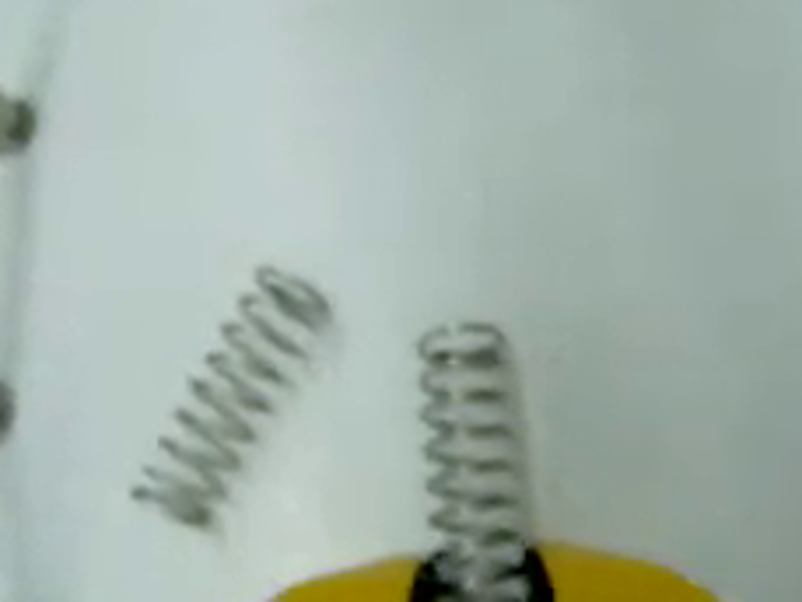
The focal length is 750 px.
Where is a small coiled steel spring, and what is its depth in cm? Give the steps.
Pixel: (467, 379)
Opposite edges: (428, 473), (522, 467)
Span in pixels = sqrt((522 - 428)^2 + (473 - 467)^2) = 94 px
Physical span: about 1.7 cm
Depth = focal length * physical span / span in pixels = 750 * 1.7 / 94 = 13.6 cm
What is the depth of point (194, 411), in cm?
13.7
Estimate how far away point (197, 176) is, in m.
0.161
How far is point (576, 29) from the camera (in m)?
0.171
